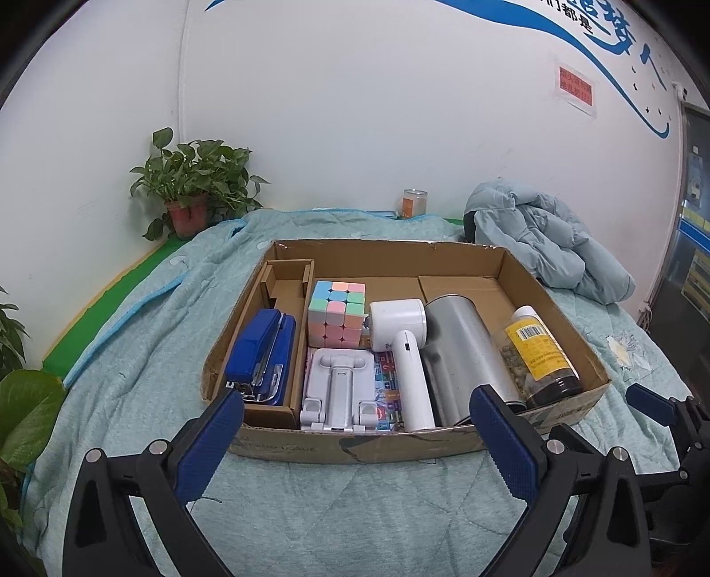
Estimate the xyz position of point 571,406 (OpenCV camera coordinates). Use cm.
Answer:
(22.5, 10.2, 20.4)

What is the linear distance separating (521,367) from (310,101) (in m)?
0.95

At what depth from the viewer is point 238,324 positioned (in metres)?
0.29

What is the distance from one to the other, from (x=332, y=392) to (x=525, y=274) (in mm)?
379

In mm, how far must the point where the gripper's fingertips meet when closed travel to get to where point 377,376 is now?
154

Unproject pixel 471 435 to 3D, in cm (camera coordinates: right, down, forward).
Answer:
(10.1, 11.1, 20.5)

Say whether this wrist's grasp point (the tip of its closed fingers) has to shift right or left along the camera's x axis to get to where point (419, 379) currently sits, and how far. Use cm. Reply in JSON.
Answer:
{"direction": "right", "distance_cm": 5.8}

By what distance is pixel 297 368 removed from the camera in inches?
9.88

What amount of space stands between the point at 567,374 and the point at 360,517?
0.24 m

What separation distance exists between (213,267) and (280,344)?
357 millimetres

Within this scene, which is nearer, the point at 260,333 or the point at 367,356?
the point at 260,333

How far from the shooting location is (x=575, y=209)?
92.9cm

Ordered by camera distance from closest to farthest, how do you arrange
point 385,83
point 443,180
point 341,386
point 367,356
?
1. point 341,386
2. point 367,356
3. point 385,83
4. point 443,180

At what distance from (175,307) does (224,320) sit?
10.2 centimetres

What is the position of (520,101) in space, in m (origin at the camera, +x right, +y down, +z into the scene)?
(0.645, -0.808, 0.684)

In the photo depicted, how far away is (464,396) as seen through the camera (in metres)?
0.21

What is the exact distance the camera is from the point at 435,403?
0.774 feet

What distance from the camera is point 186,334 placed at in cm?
37.0

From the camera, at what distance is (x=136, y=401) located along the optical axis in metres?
0.26

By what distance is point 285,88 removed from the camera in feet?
2.23

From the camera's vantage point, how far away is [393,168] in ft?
2.85

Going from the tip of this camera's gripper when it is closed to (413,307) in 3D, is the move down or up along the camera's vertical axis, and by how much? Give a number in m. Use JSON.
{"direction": "up", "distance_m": 0.036}

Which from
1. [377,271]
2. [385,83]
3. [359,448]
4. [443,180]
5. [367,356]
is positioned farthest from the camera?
[443,180]

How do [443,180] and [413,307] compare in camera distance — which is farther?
[443,180]

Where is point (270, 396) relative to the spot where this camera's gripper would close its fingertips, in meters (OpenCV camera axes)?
(-0.076, 0.044, 0.097)

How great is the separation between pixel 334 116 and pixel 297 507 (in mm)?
997

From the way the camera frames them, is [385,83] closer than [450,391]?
No
